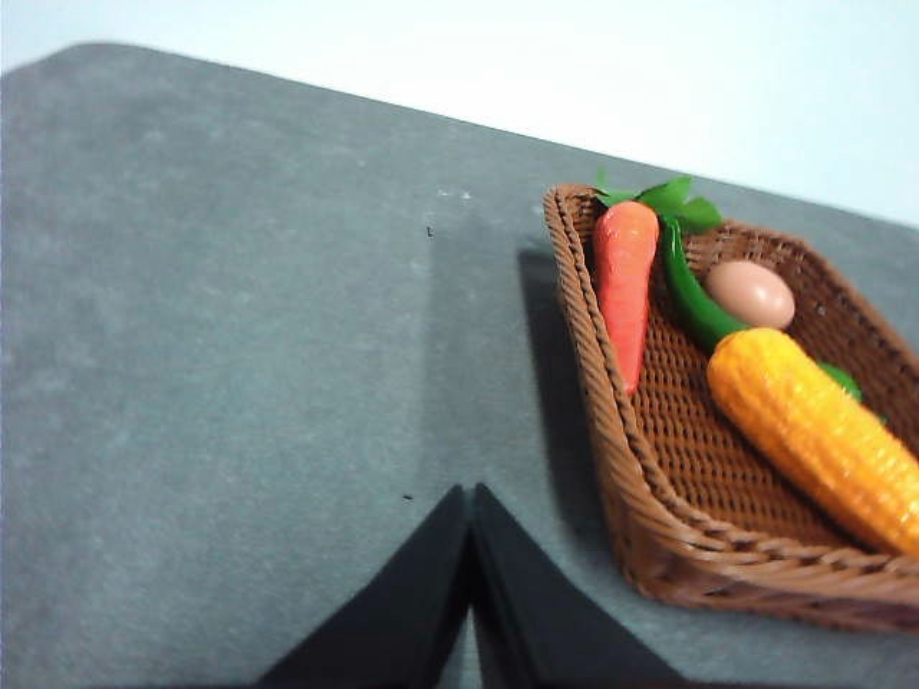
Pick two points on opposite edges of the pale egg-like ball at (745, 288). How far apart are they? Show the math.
Physical size ≈ 5.9 cm
Endpoints: (713, 267), (791, 319)
Size in the image = √((791 - 713)² + (319 - 267)²) = 94 px
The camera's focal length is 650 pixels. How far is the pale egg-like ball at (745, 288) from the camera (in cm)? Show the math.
Depth = focal length · physical size / size in the image = 650 · 5.9 / 94 = 40.8 cm
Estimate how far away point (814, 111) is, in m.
0.713
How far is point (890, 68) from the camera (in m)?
0.686
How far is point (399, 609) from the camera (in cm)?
8.0
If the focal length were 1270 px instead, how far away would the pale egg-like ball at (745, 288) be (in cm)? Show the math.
Depth = focal length · physical size / size in the image = 1270 · 5.9 / 94 = 79.7 cm
